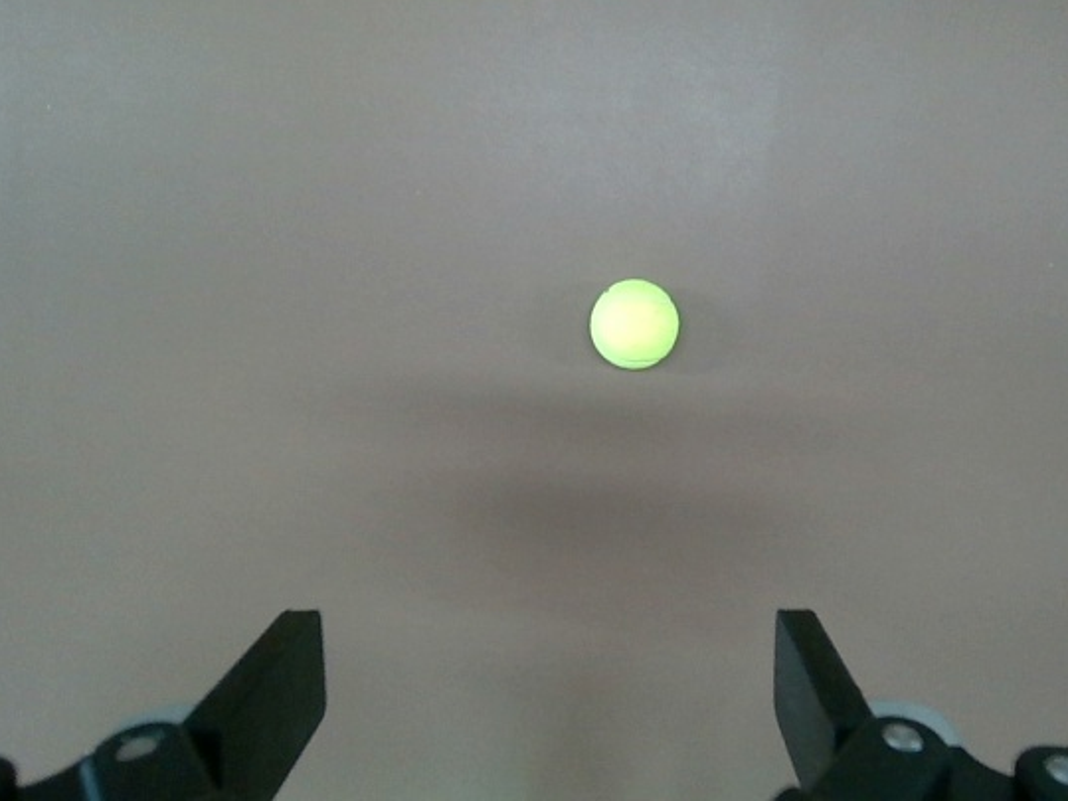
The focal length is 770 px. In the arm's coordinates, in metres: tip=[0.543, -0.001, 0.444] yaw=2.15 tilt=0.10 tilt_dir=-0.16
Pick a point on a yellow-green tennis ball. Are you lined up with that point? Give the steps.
Yellow-green tennis ball: at (631, 315)
Spot straight below the gripper: (626, 330)
Offset right in the image ≈ 0.004 m
Offset up in the image ≈ 0.010 m
Image right, in the arm's axes = (cos(yaw), sin(yaw)) = (cos(2.15), sin(2.15)) = (-0.547, 0.837)
Image up, in the arm's axes = (-sin(yaw), cos(yaw)) = (-0.837, -0.547)
Move = offset right × image right + offset up × image up = 0.004 × (-0.547, 0.837) + 0.010 × (-0.837, -0.547) = (-0.011, -0.002) m
Goal = tip + move = (0.543, -0.001) + (-0.011, -0.002) = (0.532, -0.003) m
Length of the move = √((-0.011)² + (-0.002)²) = 0.011 m
Lined up (within 0.02 m)? 0.011 < 0.02, so yes
